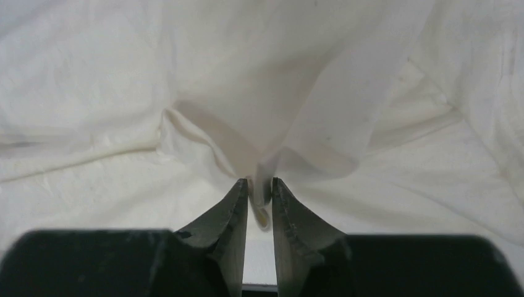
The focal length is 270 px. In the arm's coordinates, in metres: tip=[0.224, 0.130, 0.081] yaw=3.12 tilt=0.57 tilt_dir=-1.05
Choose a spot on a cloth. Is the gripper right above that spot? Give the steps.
Cloth: at (164, 94)
Spot straight below the gripper: (285, 139)
Error right in the picture: about -0.104 m
Error up in the picture: about 0.029 m
Picture right, in the arm's axes = (cos(yaw), sin(yaw)) = (cos(3.12), sin(3.12)) = (-1.000, 0.022)
Picture up, in the arm's axes = (-sin(yaw), cos(yaw)) = (-0.022, -1.000)
Move = error right * picture right + error up * picture up = -0.104 * (-1.000, 0.022) + 0.029 * (-0.022, -1.000) = (0.103, -0.031) m
New position = tip + move = (0.224, 0.130) + (0.103, -0.031) = (0.327, 0.099) m
Distance to move = sqrt(0.103^2 + (-0.031)^2) = 0.108 m
Lined up (within 0.02 m)? 0.108 >= 0.02, so no
